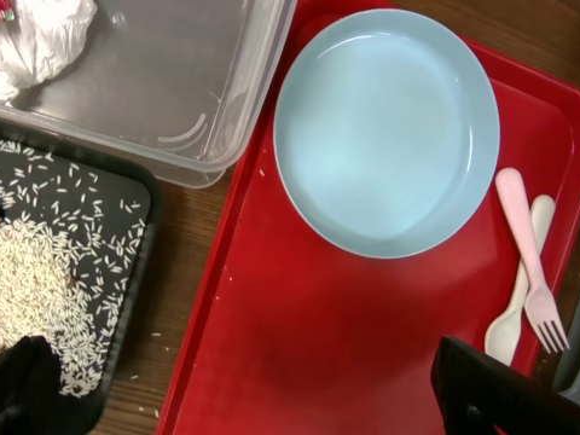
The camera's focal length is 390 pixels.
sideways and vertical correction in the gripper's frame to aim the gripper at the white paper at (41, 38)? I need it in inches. 5 inches to the left, 3 inches up.
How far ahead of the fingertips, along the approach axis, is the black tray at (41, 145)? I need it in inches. 7 inches.
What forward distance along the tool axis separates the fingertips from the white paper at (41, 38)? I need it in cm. 20 centimeters.
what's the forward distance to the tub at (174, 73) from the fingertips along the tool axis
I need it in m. 0.23 meters.
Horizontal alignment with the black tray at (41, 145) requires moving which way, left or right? Left.
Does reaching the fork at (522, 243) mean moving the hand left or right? Right.
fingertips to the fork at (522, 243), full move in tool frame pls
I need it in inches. 9 inches to the right, 4 inches down, 8 inches forward.
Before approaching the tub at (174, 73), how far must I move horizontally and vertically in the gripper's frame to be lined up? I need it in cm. 5 centimeters to the left, 4 centimeters up.
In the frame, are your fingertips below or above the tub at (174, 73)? Below.
